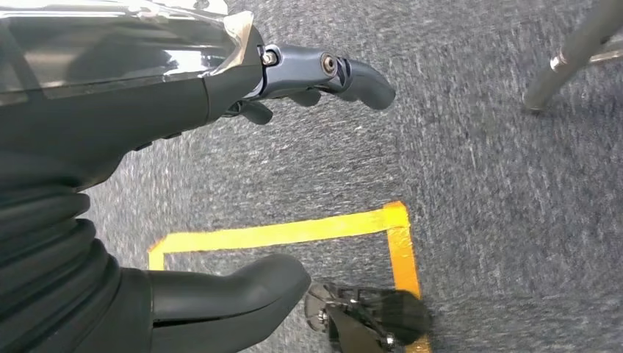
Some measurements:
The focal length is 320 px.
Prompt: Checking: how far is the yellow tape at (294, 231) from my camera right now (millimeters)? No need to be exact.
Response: 396mm.

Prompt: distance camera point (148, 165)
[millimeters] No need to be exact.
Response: 467mm.

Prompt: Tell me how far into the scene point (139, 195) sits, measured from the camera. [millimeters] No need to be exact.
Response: 462mm.

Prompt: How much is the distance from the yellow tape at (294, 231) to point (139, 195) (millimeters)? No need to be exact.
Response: 244mm.

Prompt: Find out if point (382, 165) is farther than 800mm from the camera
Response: Nope.

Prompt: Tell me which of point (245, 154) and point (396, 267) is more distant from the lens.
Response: Point (245, 154).

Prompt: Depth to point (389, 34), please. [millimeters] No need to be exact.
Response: 406mm.

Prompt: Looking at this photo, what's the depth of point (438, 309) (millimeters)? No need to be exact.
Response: 345mm.

